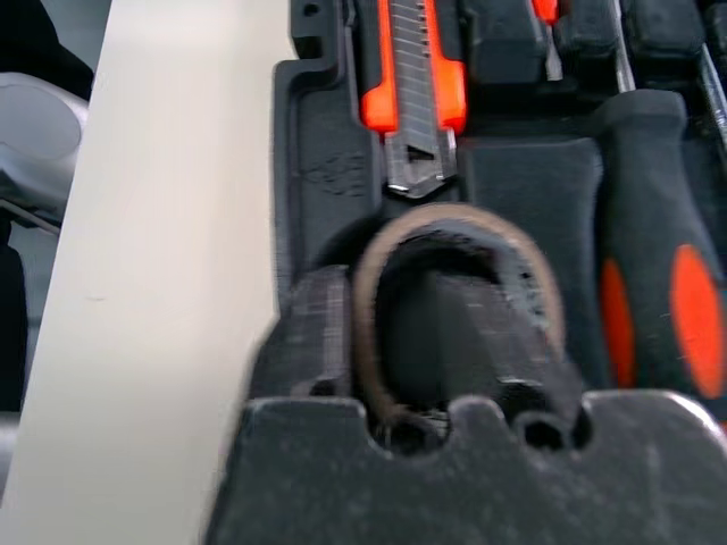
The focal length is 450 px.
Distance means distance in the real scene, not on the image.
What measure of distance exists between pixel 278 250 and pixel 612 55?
0.377 feet

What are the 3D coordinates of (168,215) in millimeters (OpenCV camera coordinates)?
(-59, -17, 140)

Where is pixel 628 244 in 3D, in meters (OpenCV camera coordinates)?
(0.068, -0.006, 0.110)

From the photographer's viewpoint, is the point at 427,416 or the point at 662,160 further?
the point at 662,160

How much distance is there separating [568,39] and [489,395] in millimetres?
120

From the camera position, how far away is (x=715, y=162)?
123mm

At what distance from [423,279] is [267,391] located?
0.049 m

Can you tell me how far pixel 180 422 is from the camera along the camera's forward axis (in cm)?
11.7

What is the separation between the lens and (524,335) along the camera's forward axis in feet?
0.229

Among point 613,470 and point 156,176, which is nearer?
point 613,470

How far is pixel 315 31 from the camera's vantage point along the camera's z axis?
0.422ft

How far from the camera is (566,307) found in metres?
0.108

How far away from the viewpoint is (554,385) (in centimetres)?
6.3

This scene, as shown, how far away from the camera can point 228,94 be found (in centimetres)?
15.5

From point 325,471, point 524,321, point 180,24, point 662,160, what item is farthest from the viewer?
point 180,24

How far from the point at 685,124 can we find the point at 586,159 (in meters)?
0.034

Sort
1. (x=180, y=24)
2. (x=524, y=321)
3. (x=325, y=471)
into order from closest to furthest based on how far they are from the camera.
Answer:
(x=325, y=471) < (x=524, y=321) < (x=180, y=24)

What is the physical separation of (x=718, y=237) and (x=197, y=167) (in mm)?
153

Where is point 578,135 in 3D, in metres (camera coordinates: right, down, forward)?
(0.066, -0.040, 0.131)

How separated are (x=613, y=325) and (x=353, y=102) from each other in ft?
0.293

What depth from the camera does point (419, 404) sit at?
0.089m

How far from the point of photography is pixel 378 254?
104 millimetres

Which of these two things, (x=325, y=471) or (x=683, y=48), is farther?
(x=683, y=48)
